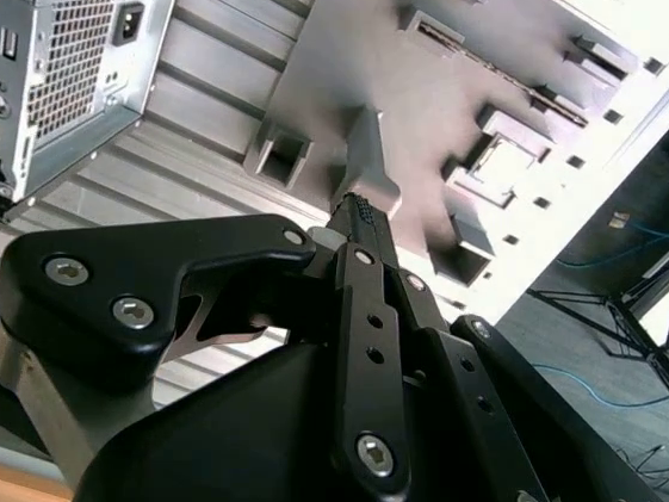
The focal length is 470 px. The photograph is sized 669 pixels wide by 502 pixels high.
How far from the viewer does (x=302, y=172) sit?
14.79 inches

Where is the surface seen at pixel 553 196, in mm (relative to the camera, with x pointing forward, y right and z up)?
(389, 179, 45)

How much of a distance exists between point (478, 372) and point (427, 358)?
11 mm

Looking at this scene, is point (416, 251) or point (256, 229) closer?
point (256, 229)

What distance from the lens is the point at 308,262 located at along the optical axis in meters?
0.119

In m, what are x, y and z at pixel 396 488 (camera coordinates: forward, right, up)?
(0.062, 0.008, -0.032)

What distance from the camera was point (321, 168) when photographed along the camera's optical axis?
373 mm

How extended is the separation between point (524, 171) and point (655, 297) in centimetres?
120.6

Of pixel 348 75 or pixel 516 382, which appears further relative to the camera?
pixel 348 75

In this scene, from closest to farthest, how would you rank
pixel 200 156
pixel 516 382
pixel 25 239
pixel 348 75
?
pixel 25 239 → pixel 516 382 → pixel 348 75 → pixel 200 156

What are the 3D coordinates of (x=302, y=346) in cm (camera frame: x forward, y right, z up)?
(9.2, -0.6, -1.9)

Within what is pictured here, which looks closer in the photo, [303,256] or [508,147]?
[303,256]

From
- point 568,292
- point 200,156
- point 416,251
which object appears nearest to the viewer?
point 200,156

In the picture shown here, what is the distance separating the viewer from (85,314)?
0.229 feet

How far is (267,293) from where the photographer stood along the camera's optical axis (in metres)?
0.115

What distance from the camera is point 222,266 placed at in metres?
0.097

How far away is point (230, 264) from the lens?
3.89 inches

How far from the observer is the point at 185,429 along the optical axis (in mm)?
63

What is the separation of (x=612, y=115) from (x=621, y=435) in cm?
189.6

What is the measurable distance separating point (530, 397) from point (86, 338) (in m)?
0.089

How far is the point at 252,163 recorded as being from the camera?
0.375m

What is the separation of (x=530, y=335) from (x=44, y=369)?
5.464ft

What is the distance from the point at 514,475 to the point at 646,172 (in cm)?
144.8
